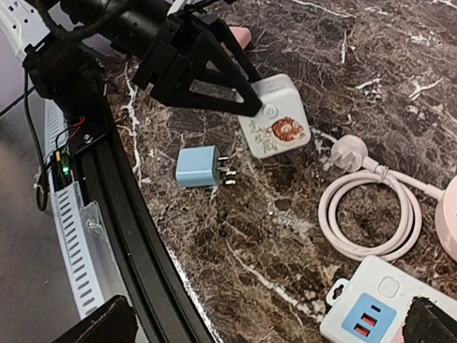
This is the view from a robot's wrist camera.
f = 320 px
Moving the white power strip away from the photo's centre by pushing: which side is the pusher on, left or right? -> left
Would a small rightward step of the gripper, as seen by the wrist camera, shrink its side-to-side gap to the white power strip? -> yes
If y grows downward from the top of the photo, does the white power strip have a bigger y than the plug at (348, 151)? -> yes
